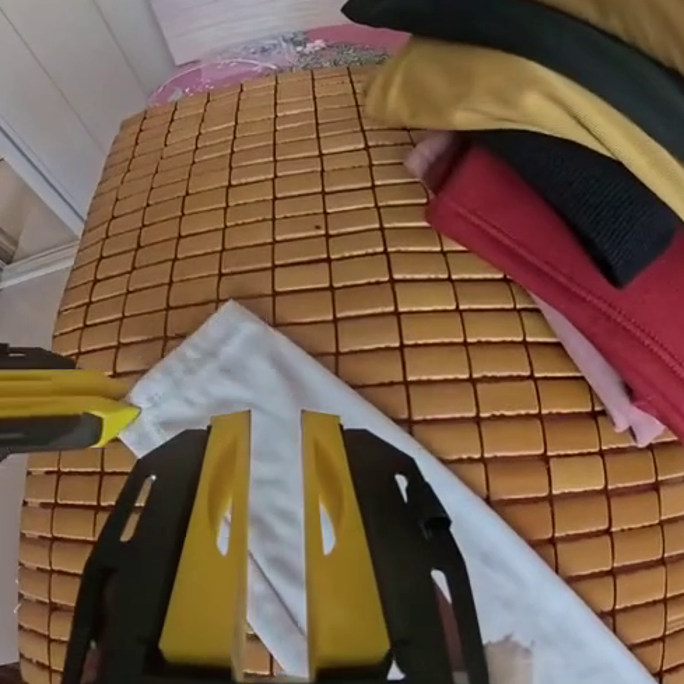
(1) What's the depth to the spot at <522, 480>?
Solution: 18.1 cm.
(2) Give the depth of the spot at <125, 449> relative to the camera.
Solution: 20.2 cm.
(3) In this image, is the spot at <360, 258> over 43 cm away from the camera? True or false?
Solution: False.
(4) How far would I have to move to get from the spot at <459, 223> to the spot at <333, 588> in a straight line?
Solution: 18.1 cm.
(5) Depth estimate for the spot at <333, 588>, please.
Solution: 6.2 cm.
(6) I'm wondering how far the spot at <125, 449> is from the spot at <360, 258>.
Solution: 18.5 cm.
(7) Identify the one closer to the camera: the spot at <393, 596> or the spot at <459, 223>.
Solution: The spot at <393, 596>.
